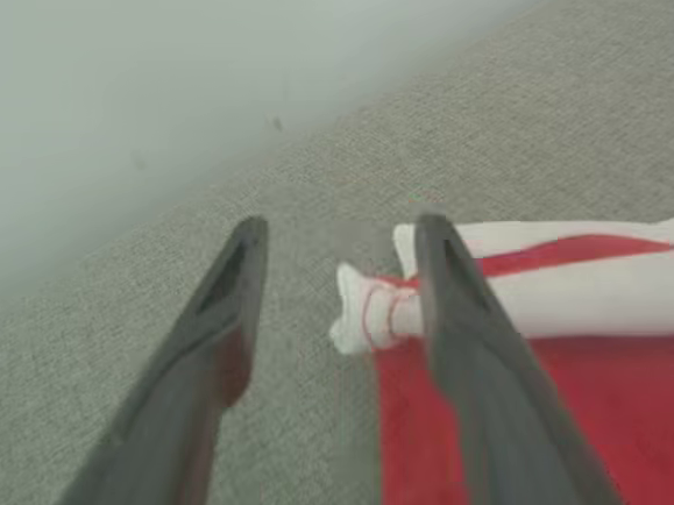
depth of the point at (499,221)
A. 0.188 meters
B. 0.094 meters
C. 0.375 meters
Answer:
A.
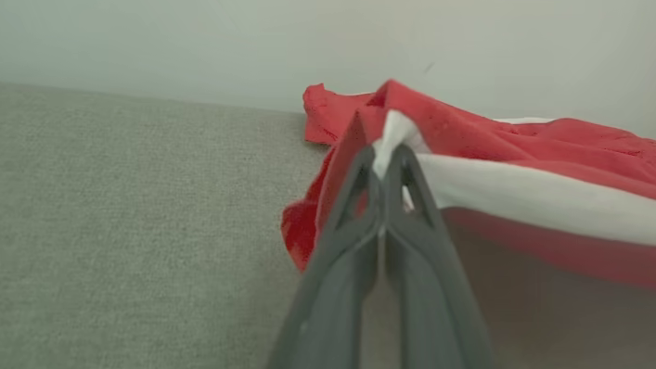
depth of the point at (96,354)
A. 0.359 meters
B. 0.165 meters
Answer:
B.
